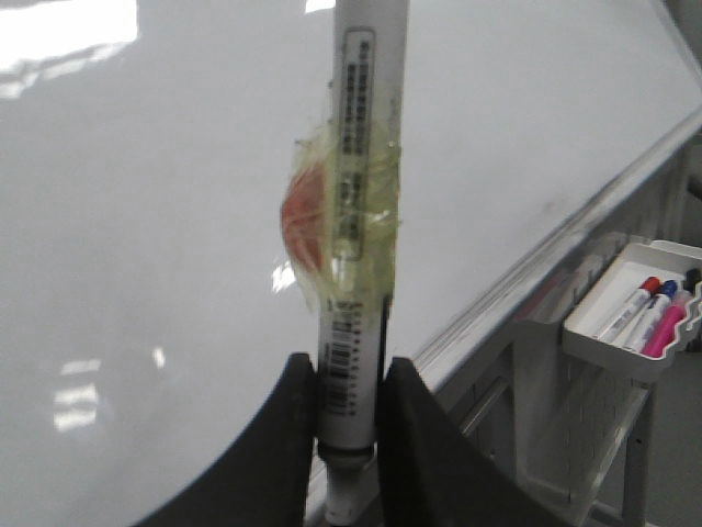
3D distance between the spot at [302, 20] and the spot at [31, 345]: 0.198 m
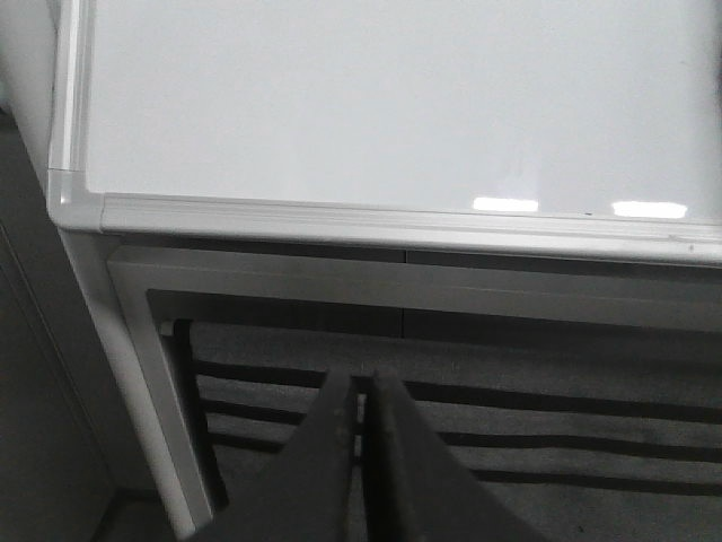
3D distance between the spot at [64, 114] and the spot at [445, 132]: 0.191 m
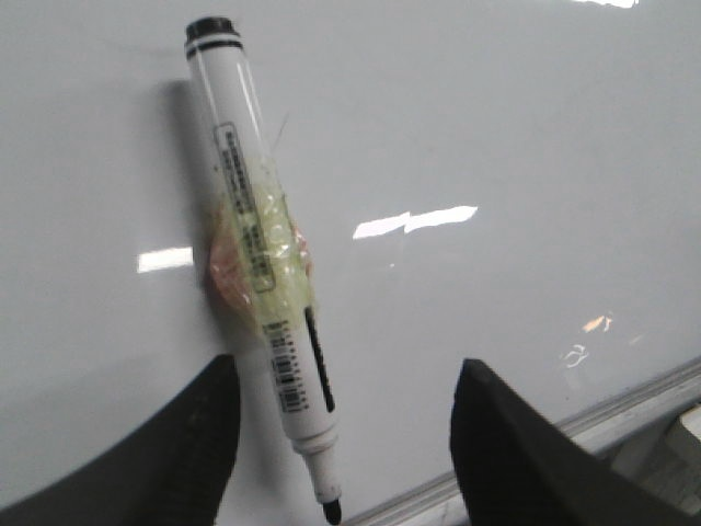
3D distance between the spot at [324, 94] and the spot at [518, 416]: 0.127 m
